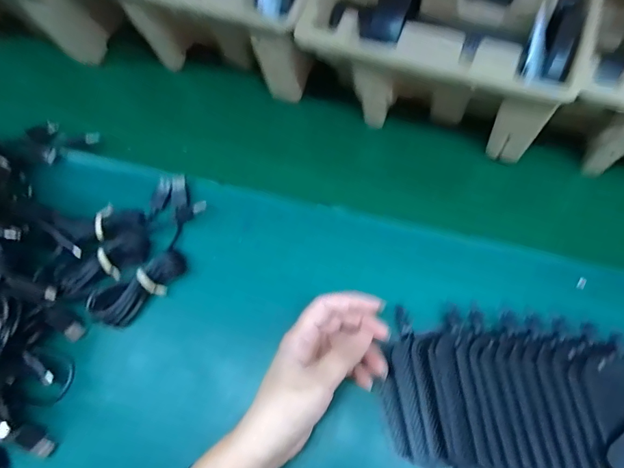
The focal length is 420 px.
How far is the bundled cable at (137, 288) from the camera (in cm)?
37.2
